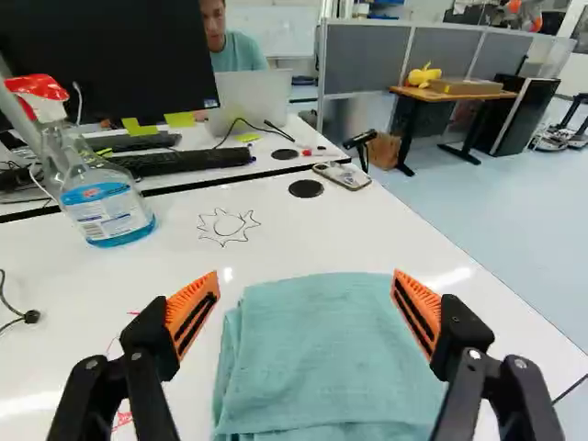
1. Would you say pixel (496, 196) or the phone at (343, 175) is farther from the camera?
pixel (496, 196)
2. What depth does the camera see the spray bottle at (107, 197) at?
351 mm
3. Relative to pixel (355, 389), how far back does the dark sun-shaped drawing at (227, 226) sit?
227 mm
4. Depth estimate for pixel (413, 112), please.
1977 mm
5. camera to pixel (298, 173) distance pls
623 mm
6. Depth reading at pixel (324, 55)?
1737 mm
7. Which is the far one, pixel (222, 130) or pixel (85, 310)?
pixel (222, 130)
